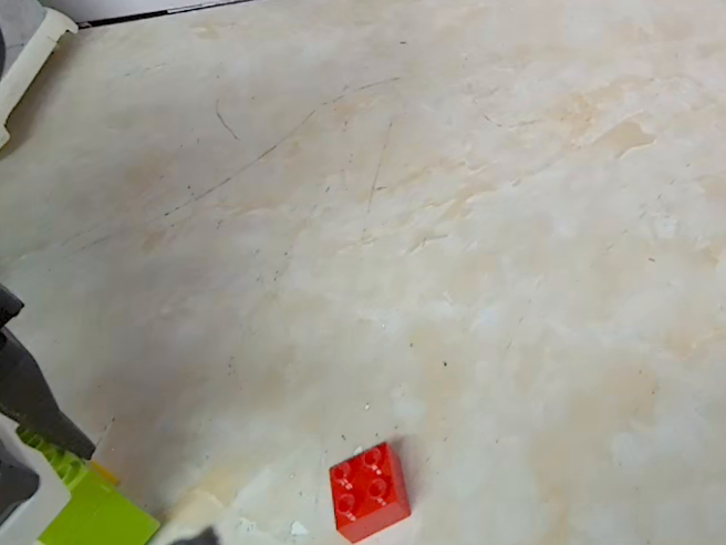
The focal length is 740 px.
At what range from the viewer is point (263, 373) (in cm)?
49.9

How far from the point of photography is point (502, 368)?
0.43 m

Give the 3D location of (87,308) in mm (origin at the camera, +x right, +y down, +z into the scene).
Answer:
(-177, 17, 595)

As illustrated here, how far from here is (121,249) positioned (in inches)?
24.29

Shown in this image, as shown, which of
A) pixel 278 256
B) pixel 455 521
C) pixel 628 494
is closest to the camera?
pixel 628 494

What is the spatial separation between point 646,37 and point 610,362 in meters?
0.26

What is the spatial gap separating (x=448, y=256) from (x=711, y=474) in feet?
0.68

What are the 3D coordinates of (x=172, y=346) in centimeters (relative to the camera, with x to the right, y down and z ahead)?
(-11.3, 3.9, 54.3)

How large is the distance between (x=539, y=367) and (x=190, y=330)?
0.777 ft

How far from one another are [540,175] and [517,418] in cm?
16.2

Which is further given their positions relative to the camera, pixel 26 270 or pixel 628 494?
pixel 26 270

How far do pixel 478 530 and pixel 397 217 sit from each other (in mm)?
210

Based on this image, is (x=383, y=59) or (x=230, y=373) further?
(x=383, y=59)

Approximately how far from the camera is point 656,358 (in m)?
0.39

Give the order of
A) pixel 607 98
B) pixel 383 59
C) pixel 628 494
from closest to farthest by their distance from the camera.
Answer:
pixel 628 494, pixel 607 98, pixel 383 59

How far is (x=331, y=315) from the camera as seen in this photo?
1.649 feet

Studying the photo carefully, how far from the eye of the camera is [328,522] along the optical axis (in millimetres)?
427

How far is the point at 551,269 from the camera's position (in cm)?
45.0

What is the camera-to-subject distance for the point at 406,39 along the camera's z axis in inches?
25.11

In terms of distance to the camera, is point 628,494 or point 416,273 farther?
point 416,273

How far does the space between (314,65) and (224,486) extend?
0.34 metres

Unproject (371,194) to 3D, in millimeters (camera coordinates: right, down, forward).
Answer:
(8, -53, 551)

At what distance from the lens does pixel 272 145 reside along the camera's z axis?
2.045 feet
